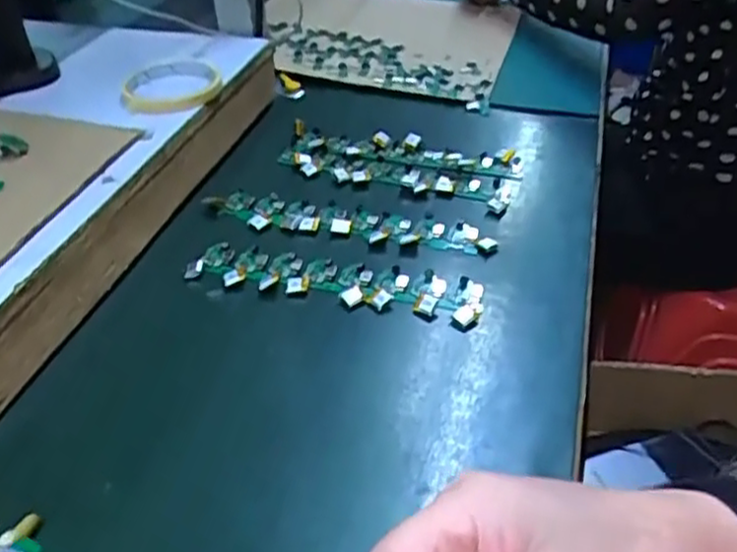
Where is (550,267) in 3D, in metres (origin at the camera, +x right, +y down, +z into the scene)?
(0.142, -0.007, 0.554)

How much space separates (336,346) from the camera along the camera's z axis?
19.49 inches

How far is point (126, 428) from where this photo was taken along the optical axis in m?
0.440

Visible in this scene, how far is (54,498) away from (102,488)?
2.6 centimetres

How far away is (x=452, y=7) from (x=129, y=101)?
1.912 feet

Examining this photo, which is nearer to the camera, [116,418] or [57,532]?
[57,532]

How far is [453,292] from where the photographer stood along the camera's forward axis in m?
0.531

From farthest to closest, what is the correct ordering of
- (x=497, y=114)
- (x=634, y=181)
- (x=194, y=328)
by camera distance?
(x=634, y=181), (x=497, y=114), (x=194, y=328)

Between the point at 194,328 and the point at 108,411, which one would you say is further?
the point at 194,328

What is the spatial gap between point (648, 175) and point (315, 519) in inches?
26.47

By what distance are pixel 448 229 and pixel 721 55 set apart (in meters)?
0.428

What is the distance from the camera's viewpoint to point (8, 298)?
17.16 inches

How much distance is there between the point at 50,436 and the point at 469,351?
273 mm

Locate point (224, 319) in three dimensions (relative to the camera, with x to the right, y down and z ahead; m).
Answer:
(-0.105, 0.032, 0.516)

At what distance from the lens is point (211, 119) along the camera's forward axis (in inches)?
25.49

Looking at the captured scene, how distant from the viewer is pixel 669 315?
90.1cm

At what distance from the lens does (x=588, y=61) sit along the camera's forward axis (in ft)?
2.831

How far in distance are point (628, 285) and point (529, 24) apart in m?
0.418

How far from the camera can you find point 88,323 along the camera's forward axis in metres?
0.513

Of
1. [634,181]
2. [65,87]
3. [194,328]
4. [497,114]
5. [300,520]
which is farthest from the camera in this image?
[634,181]

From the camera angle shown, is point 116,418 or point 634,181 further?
point 634,181

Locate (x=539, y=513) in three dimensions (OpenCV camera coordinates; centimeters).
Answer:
(5.7, 7.9, 23.6)

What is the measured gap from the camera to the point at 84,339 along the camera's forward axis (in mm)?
500
